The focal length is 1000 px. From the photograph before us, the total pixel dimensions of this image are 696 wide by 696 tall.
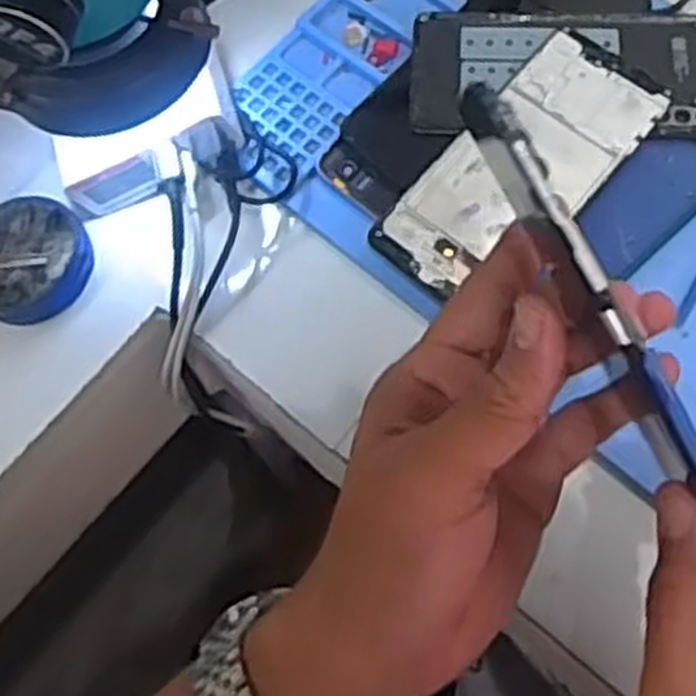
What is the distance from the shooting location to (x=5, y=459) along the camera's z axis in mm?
483

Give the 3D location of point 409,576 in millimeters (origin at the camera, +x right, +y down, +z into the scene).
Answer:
(18, 66, 312)

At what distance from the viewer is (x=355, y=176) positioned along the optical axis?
498 mm

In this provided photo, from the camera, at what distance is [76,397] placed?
48.9 cm

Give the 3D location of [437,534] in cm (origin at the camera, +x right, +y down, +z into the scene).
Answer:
(2.7, 5.3, 30.9)

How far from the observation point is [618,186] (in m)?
0.47

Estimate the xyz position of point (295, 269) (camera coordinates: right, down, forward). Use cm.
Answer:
(-2.6, -4.0, 49.5)

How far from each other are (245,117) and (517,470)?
0.25 metres

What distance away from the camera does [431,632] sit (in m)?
0.33

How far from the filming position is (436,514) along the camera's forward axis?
0.31m

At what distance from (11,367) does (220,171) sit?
0.14 m

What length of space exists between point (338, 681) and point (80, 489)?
0.878 feet

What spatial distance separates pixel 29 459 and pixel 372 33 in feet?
0.90

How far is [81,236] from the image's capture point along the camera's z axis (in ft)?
1.65

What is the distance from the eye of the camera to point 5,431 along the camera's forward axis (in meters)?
0.49

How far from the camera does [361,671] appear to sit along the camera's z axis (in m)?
0.33

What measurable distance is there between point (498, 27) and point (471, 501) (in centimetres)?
28.1
